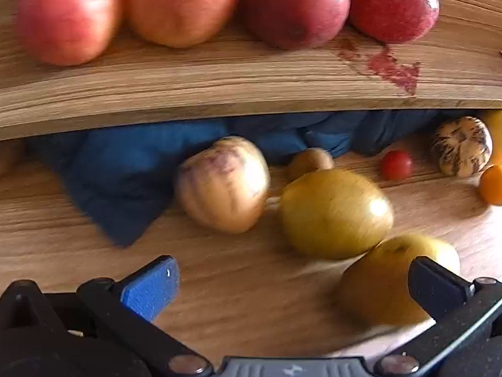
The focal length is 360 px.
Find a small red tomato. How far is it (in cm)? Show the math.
Pixel: (397, 162)
Endpoints: (379, 165), (412, 165)
Apparent span = 412 - 379 = 33 px
Actual span ~ 2.5 cm
Depth = focal length * actual span / apparent span = 360 * 2.5 / 33 = 27.3 cm
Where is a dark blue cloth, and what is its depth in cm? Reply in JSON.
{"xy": [118, 173], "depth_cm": 18.6}
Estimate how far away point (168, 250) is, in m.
0.200
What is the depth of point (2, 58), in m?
0.161
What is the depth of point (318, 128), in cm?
24.1
